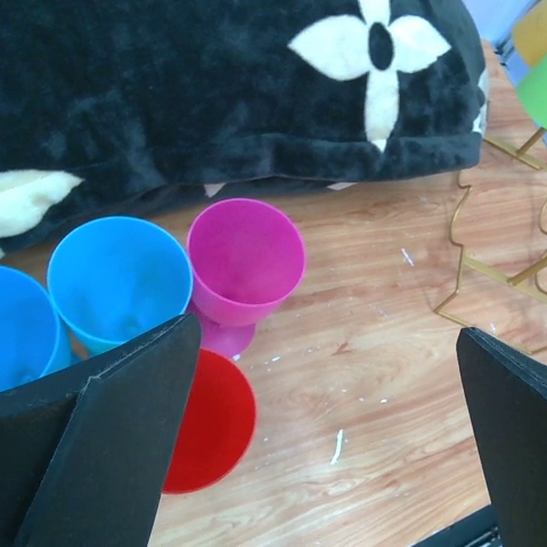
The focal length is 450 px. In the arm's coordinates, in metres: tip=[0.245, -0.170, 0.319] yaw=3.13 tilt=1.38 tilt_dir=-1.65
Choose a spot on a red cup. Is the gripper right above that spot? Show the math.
Red cup: pixel (220, 418)
Where the gripper would land: (245, 414)
Offset right in the picture ≈ -0.010 m
Offset up in the picture ≈ 0.004 m
Picture right, in the arm's axes = (cos(yaw), sin(yaw)) = (cos(3.13), sin(3.13)) = (-1.000, 0.012)
Picture up, in the arm's axes = (-sin(yaw), cos(yaw)) = (-0.012, -1.000)
Move = offset right × picture right + offset up × picture up = -0.010 × (-1.000, 0.012) + 0.004 × (-0.012, -1.000) = (0.010, -0.004) m
Target = tip + move = (0.245, -0.170) + (0.010, -0.004) = (0.255, -0.174) m
Distance to move = √(0.010² + (-0.004)²) = 0.011 m
Lined up (within 0.02 m)? 0.011 < 0.02, so yes
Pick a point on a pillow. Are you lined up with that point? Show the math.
Pillow: pixel (119, 107)
Where the gripper would land: (245, 414)
Offset right in the picture ≈ -0.117 m
Offset up in the picture ≈ 0.194 m
Picture right, in the arm's axes = (cos(yaw), sin(yaw)) = (cos(3.13), sin(3.13)) = (-1.000, 0.012)
Picture up, in the arm's axes = (-sin(yaw), cos(yaw)) = (-0.012, -1.000)
Move = offset right × picture right + offset up × picture up = -0.117 × (-1.000, 0.012) + 0.194 × (-0.012, -1.000) = (0.115, -0.195) m
Target = tip + move = (0.245, -0.170) + (0.115, -0.195) = (0.360, -0.365) m
Distance to move = √(0.115² + (-0.195)²) = 0.226 m
Lined up (within 0.02 m)? 0.226 ≥ 0.02, so no
